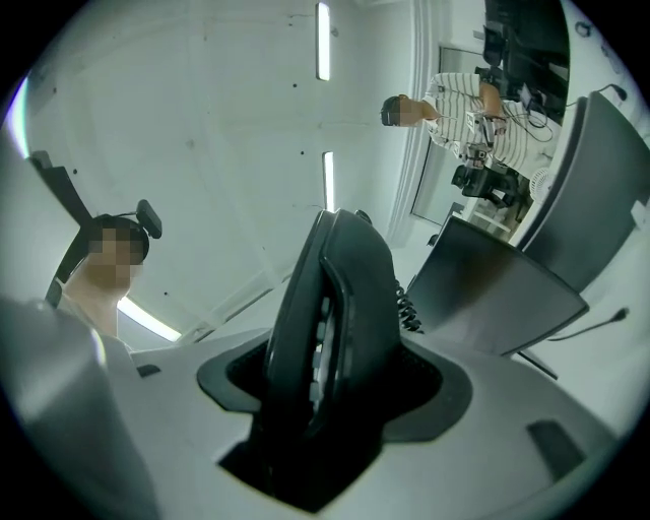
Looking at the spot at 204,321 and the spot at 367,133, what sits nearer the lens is the spot at 204,321.
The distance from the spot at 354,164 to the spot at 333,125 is 1.11 metres.
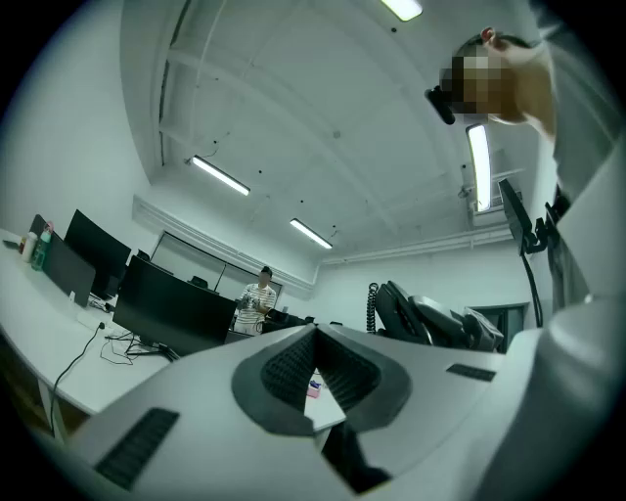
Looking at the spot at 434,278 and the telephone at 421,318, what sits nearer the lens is the telephone at 421,318.
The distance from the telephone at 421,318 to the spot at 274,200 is 3.61 metres.
